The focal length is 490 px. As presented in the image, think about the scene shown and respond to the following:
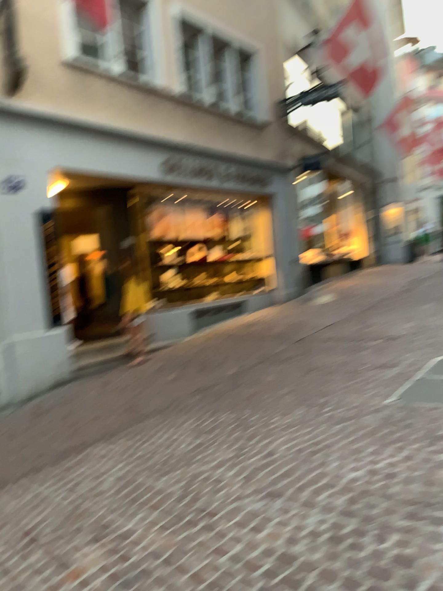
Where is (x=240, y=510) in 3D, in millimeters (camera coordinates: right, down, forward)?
(108, 1223, 2721)

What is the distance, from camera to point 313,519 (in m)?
2.47

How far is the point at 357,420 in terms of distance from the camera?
3643mm

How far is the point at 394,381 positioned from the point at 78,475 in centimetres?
278

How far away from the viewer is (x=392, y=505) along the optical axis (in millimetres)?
2449

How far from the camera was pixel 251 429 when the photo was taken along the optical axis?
13.0ft

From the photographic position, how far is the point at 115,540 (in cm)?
270

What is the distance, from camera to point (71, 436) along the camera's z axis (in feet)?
15.8

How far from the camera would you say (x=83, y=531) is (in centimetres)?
289

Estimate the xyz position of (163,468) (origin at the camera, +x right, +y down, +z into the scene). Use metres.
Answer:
(-0.41, 1.30, 3.57)

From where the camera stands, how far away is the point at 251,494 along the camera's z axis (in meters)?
2.88

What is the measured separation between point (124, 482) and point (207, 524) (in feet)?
3.35

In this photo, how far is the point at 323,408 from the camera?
160 inches

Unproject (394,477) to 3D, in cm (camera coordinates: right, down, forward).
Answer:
(96, 104, 270)
